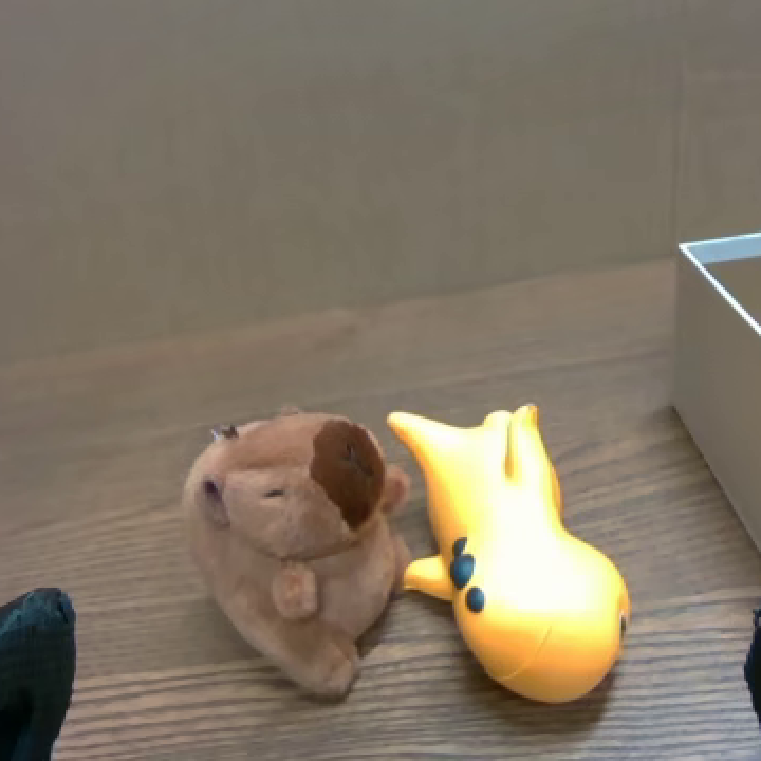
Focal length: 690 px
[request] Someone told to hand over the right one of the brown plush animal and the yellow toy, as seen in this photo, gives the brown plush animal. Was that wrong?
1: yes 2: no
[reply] 1
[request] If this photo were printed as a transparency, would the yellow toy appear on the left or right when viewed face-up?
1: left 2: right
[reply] 2
